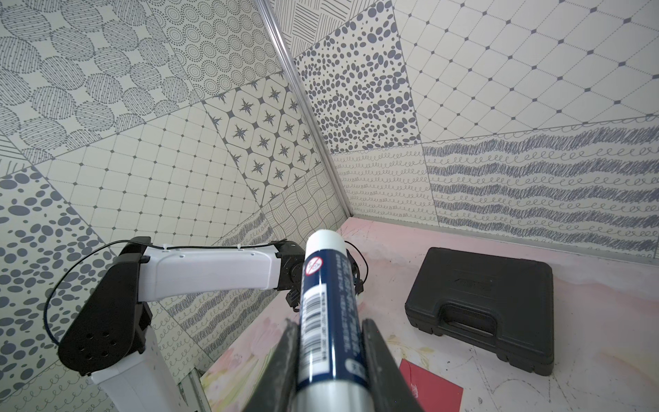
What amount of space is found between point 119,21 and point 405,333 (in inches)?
35.73

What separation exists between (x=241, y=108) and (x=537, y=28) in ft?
2.301

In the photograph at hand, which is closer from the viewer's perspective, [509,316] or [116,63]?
[509,316]

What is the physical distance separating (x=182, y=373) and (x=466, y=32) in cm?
103.6

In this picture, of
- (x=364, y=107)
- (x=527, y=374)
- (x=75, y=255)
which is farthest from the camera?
(x=364, y=107)

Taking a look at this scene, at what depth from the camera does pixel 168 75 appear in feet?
1.891

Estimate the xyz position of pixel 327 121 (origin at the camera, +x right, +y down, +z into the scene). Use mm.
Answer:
(-8, -287, 839)

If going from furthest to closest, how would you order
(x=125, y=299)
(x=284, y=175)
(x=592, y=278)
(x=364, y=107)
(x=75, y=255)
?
(x=284, y=175), (x=364, y=107), (x=75, y=255), (x=592, y=278), (x=125, y=299)

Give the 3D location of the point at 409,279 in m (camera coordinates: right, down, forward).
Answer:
(0.213, 0.183, 0.629)

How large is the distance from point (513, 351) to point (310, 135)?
795 millimetres

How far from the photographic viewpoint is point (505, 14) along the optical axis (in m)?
0.406

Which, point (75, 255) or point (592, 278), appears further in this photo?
point (75, 255)

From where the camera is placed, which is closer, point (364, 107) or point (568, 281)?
point (568, 281)

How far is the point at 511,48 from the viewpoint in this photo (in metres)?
0.426

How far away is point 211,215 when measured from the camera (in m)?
0.676

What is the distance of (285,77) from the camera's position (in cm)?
80.4

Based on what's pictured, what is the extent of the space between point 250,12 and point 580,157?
90.1 centimetres

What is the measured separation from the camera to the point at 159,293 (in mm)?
286

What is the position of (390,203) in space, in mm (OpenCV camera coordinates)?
(224, -9, 856)

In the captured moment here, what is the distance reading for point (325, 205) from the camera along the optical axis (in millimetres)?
974

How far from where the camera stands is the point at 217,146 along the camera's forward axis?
0.672 m

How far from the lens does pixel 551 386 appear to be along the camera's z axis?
0.367 meters

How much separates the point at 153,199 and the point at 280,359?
2.187 ft
